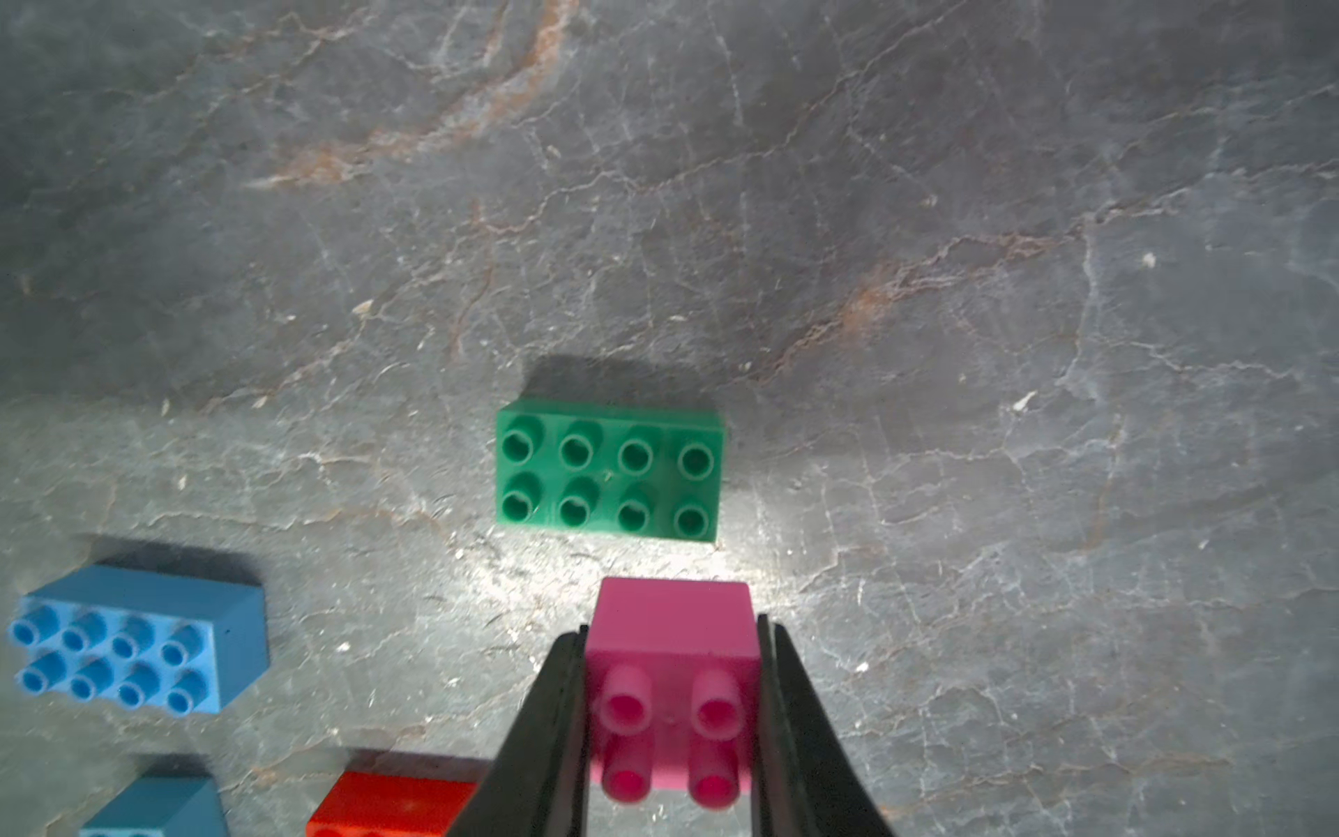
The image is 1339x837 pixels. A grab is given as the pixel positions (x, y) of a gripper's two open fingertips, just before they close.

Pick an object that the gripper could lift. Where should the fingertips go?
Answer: [[610, 548], [620, 367]]

